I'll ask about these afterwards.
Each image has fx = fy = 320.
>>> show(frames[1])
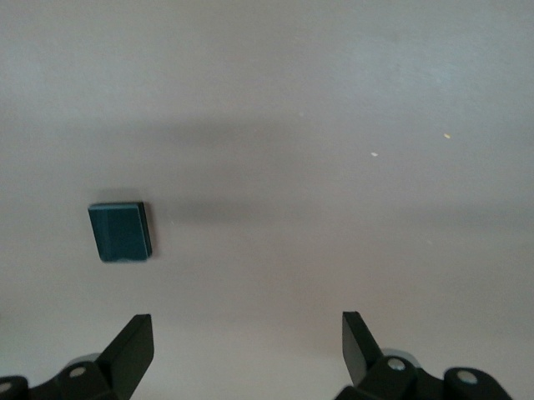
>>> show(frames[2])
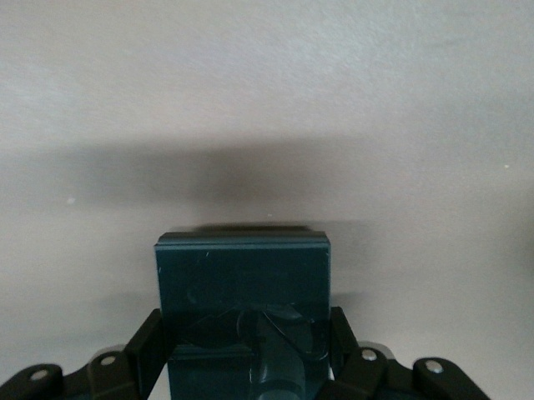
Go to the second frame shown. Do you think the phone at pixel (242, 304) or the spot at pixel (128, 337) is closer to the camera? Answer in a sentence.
It's the phone at pixel (242, 304).

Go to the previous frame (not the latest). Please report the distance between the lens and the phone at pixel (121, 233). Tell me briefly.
Roughly 16.8 inches.

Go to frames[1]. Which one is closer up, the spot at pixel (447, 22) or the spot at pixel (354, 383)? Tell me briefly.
The spot at pixel (354, 383), it seems.

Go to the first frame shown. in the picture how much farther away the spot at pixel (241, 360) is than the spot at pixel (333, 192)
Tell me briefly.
Just about 3.7 inches.

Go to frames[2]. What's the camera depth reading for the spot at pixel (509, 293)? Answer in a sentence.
It's roughly 6.2 inches from the lens.

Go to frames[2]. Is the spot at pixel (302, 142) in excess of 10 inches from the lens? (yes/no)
No

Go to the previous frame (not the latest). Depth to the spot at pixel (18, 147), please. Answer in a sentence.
It's 16.6 inches away.

